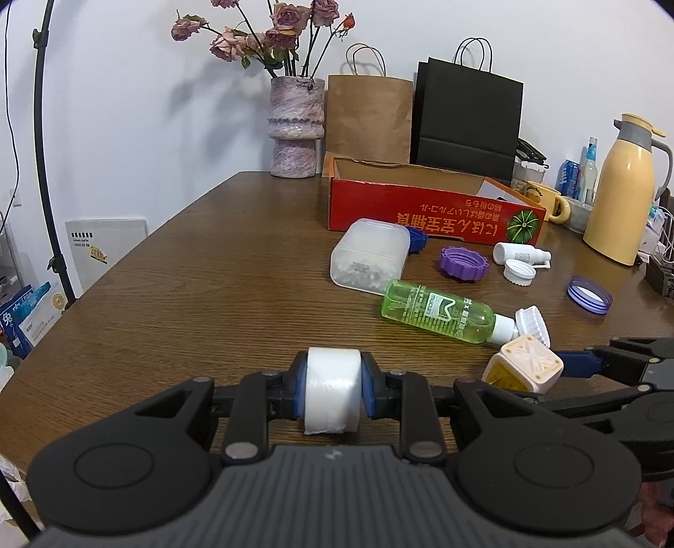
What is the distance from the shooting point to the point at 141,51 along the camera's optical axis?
60.3 cm

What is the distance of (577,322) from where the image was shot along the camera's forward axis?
0.868ft

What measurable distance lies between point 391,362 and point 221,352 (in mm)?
119

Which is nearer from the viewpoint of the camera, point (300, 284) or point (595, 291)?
point (300, 284)

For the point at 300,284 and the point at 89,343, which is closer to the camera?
the point at 89,343

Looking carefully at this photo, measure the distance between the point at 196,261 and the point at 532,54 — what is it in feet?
3.242

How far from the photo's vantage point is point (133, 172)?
31.38 inches

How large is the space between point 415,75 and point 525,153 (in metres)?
0.346

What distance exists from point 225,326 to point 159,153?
2.659 feet

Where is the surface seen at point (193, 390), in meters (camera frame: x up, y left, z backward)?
(-0.033, 0.043, -0.085)

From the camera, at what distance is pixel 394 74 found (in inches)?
26.29

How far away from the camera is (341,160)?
0.581 metres

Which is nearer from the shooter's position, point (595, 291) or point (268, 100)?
point (595, 291)

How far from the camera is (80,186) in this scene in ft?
2.640

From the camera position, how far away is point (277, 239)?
0.382 m

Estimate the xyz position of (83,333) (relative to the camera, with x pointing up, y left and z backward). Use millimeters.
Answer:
(-43, 211, -198)

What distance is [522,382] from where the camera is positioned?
0.158m

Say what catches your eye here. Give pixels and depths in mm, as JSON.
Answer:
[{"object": "tape roll", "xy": [333, 389], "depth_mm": 125}]
